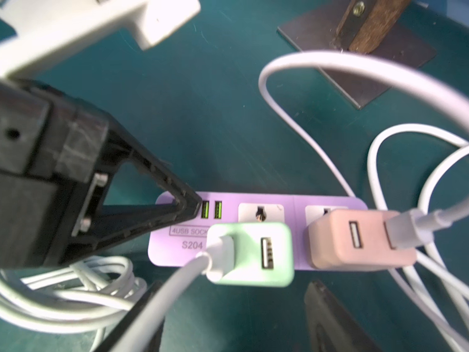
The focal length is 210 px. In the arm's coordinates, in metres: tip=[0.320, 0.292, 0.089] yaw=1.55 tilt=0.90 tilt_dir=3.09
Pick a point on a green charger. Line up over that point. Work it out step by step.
Green charger: pixel (248, 257)
Spot straight below the gripper: (234, 290)
Gap right in the image ≈ 0.004 m
Gap up in the image ≈ 0.017 m
Image right, in the arm's axes = (cos(yaw), sin(yaw)) = (cos(1.55), sin(1.55)) = (0.021, 1.000)
Image up, in the arm's axes = (-sin(yaw), cos(yaw)) = (-1.000, 0.021)
Move = gap right * image right + gap up * image up = 0.004 * (0.021, 1.000) + 0.017 * (-1.000, 0.021) = (-0.017, 0.004) m
Goal = tip + move = (0.320, 0.292) + (-0.017, 0.004) = (0.303, 0.296) m
Length of the move = sqrt((-0.017)^2 + 0.004^2) = 0.017 m
Lined up before the move (within 0.02 m)? 0.017 < 0.02, so yes
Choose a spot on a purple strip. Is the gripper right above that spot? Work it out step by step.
Purple strip: pixel (292, 211)
Spot straight below the gripper: (234, 290)
Gap right in the image ≈ 0.041 m
Gap up in the image ≈ 0.050 m
Image right, in the arm's axes = (cos(yaw), sin(yaw)) = (cos(1.55), sin(1.55)) = (0.021, 1.000)
Image up, in the arm's axes = (-sin(yaw), cos(yaw)) = (-1.000, 0.021)
Move = gap right * image right + gap up * image up = 0.041 * (0.021, 1.000) + 0.050 * (-1.000, 0.021) = (-0.049, 0.042) m
Goal = tip + move = (0.320, 0.292) + (-0.049, 0.042) = (0.271, 0.334) m
Length of the move = sqrt((-0.049)^2 + 0.042^2) = 0.065 m
Lined up (within 0.02 m)? 0.065 >= 0.02, so no
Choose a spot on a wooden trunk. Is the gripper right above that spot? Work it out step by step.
Wooden trunk: pixel (367, 23)
Spot straight below the gripper: (234, 290)
Gap right in the image ≈ 0.136 m
Gap up in the image ≈ 0.236 m
Image right, in the arm's axes = (cos(yaw), sin(yaw)) = (cos(1.55), sin(1.55)) = (0.021, 1.000)
Image up, in the arm's axes = (-sin(yaw), cos(yaw)) = (-1.000, 0.021)
Move = gap right * image right + gap up * image up = 0.136 * (0.021, 1.000) + 0.236 * (-1.000, 0.021) = (-0.233, 0.141) m
Goal = tip + move = (0.320, 0.292) + (-0.233, 0.141) = (0.087, 0.433) m
Length of the move = sqrt((-0.233)^2 + 0.141^2) = 0.272 m
Lined up (within 0.02 m)? 0.272 >= 0.02, so no
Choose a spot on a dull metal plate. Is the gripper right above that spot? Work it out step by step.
Dull metal plate: pixel (408, 51)
Spot straight below the gripper: (234, 290)
Gap right in the image ≈ 0.220 m
Gap up in the image ≈ 0.254 m
Image right, in the arm's axes = (cos(yaw), sin(yaw)) = (cos(1.55), sin(1.55)) = (0.021, 1.000)
Image up, in the arm's axes = (-sin(yaw), cos(yaw)) = (-1.000, 0.021)
Move = gap right * image right + gap up * image up = 0.220 * (0.021, 1.000) + 0.254 * (-1.000, 0.021) = (-0.249, 0.225) m
Goal = tip + move = (0.320, 0.292) + (-0.249, 0.225) = (0.071, 0.517) m
Length of the move = sqrt((-0.249)^2 + 0.225^2) = 0.336 m
Lined up (within 0.02 m)? 0.336 >= 0.02, so no
